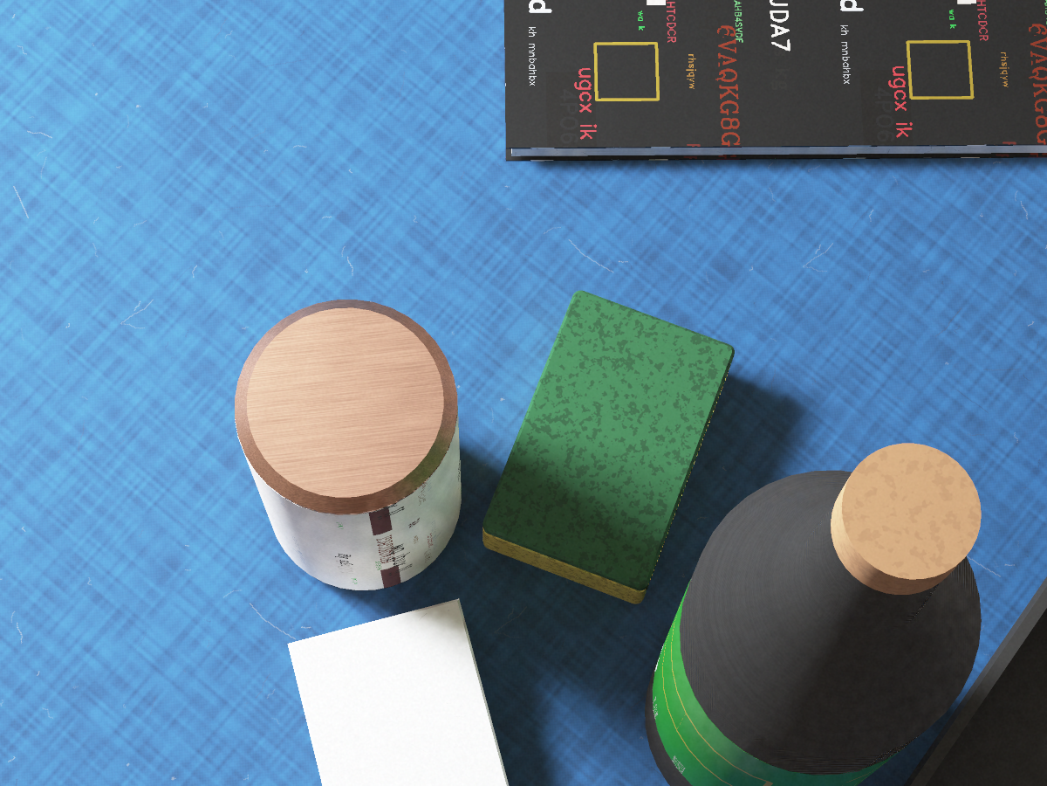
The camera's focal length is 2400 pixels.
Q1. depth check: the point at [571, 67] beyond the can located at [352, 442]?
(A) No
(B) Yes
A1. B

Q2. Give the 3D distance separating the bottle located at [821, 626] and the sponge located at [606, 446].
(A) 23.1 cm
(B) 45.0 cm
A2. A

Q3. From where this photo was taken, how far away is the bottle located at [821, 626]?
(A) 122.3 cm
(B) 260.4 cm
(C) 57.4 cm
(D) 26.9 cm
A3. C

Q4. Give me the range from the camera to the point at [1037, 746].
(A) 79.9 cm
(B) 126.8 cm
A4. A

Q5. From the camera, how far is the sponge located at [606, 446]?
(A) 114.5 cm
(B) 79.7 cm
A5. B

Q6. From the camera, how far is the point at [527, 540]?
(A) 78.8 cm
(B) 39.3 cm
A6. A

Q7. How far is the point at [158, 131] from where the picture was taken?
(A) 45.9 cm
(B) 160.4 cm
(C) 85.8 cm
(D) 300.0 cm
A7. C

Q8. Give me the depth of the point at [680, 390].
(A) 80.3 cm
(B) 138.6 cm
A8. A

